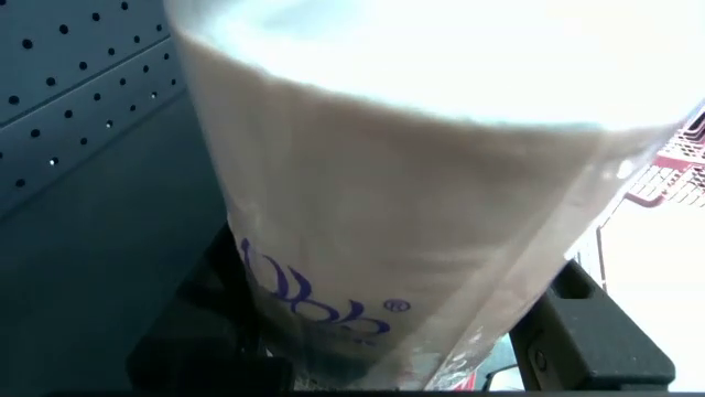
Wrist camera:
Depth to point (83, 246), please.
24.0 cm
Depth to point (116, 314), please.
21.4 cm
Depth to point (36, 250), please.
23.4 cm
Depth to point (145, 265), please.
23.5 cm
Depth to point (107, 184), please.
26.9 cm
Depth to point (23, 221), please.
24.4 cm
